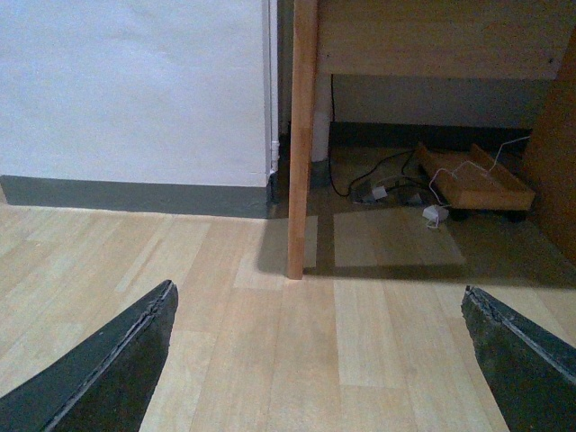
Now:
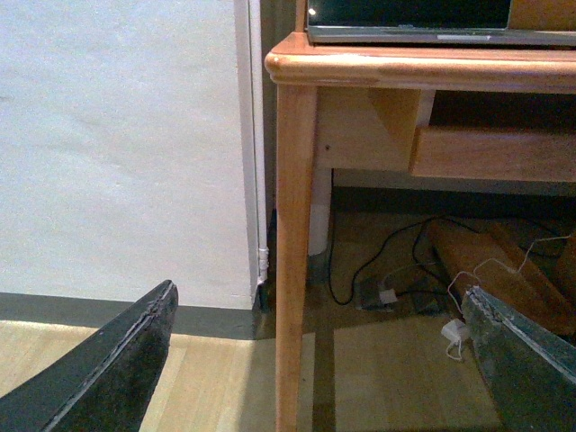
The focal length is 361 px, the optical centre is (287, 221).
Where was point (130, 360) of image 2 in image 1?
on the gripper
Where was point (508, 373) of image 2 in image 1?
on the gripper
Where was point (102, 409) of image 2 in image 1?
on the gripper
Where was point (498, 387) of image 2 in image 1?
on the gripper
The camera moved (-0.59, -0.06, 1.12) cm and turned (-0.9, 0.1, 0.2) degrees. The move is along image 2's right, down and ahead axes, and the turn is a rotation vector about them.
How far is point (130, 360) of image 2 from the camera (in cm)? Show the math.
Match in image 1: it moves with the camera, so can't triangulate
Estimated depth ~ 7.6 cm
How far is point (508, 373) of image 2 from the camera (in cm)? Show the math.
Match in image 1: it moves with the camera, so can't triangulate
Estimated depth ~ 8.3 cm
